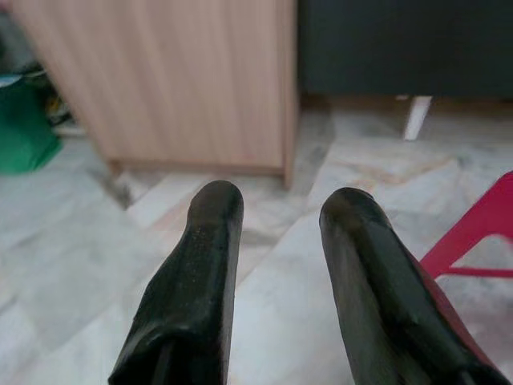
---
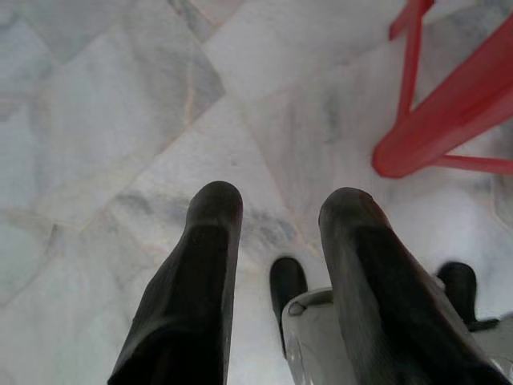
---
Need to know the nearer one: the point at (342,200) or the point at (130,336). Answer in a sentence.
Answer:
In the comparison between the point at (342,200) and the point at (130,336), the closer to the camera is the point at (130,336).
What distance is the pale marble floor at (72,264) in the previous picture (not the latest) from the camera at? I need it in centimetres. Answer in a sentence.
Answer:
The pale marble floor at (72,264) in the previous picture (not the latest) lies at roughly 83.5 centimetres from the camera.
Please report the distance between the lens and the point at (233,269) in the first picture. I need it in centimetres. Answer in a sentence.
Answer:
The z-distance from the camera to the point at (233,269) in the first picture is 8.8 centimetres.
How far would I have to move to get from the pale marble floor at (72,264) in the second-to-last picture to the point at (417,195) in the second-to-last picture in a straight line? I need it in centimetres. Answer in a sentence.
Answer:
Going straight from the pale marble floor at (72,264) in the second-to-last picture to the point at (417,195) in the second-to-last picture covers 94.4 centimetres.
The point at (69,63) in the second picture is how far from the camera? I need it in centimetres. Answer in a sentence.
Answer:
The depth of the point at (69,63) in the second picture is 77.0 centimetres.
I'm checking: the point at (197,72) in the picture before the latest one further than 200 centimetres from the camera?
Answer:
Nope
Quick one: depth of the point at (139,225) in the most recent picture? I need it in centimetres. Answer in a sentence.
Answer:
The point at (139,225) in the most recent picture lies at roughly 67.5 centimetres from the camera.
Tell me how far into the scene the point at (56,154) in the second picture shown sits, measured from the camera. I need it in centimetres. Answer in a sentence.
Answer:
Measured from the camera, the point at (56,154) in the second picture shown is 72.3 centimetres away.
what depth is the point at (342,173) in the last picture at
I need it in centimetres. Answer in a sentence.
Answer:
The range from the camera to the point at (342,173) in the last picture is 64.3 centimetres.
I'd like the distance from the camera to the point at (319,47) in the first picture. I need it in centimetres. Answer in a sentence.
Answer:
Measured from the camera, the point at (319,47) in the first picture is 80.3 centimetres away.
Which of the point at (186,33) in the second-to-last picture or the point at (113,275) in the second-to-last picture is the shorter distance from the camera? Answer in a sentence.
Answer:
Of the two, the point at (186,33) in the second-to-last picture and the point at (113,275) in the second-to-last picture, the one nearest the camera is the point at (186,33) in the second-to-last picture.
